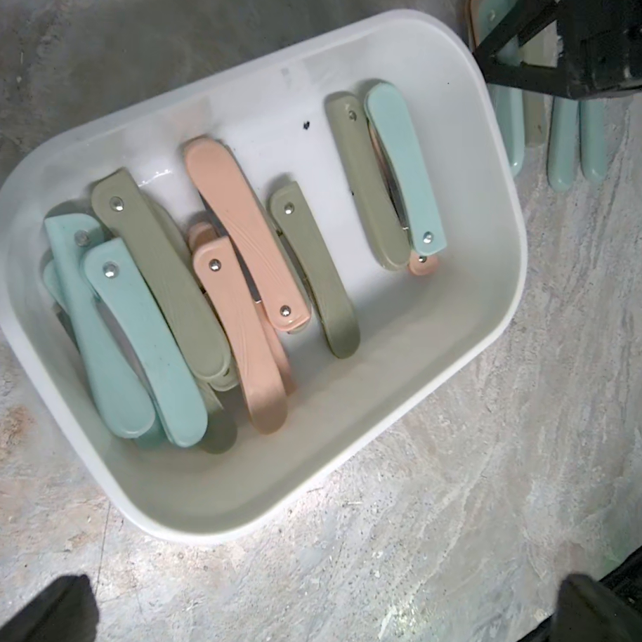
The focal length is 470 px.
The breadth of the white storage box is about 6.4 inches.
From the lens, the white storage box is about 8.6 inches away.
